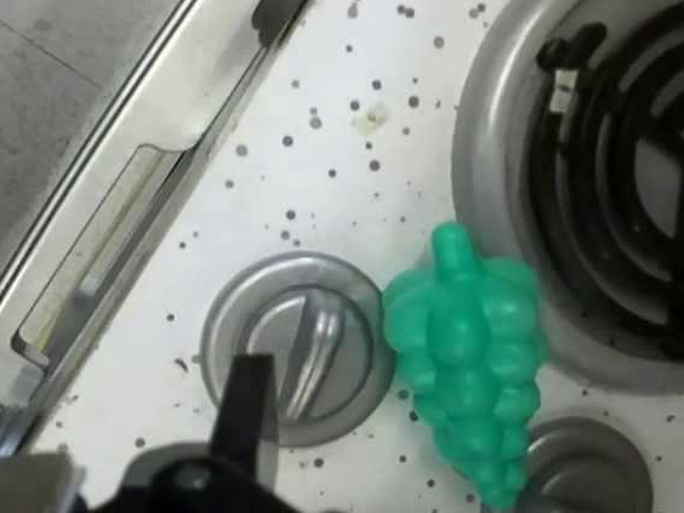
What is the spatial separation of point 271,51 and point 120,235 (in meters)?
0.15

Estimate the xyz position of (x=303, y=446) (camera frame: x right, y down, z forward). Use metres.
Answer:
(-0.011, 0.053, 0.246)

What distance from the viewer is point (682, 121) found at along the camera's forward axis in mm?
253

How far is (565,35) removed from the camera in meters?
0.25

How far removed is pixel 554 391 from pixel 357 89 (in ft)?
0.35

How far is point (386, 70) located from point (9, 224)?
2.032ft

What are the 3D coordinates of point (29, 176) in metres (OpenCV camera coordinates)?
(-0.272, -0.069, 0.785)

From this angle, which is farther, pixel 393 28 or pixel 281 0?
pixel 281 0

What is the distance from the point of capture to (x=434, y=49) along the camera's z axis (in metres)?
0.25

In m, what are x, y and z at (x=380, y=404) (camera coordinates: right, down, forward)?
(0.011, 0.043, 0.255)

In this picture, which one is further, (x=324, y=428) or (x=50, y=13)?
(x=50, y=13)

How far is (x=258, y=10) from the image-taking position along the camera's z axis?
0.950ft

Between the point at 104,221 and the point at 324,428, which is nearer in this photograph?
the point at 324,428

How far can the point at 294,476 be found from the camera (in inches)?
9.86

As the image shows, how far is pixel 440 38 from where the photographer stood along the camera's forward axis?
0.816 feet

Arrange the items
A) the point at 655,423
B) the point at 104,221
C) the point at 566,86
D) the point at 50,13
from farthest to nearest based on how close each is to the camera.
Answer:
the point at 50,13 > the point at 104,221 > the point at 655,423 > the point at 566,86

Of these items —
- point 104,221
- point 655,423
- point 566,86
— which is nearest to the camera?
point 566,86

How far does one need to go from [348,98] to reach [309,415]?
8.7 centimetres

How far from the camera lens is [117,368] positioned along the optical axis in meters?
0.24

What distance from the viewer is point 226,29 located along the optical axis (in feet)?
1.20

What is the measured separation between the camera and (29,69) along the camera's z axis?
769mm

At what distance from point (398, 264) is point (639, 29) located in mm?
94

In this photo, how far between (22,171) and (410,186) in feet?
2.00
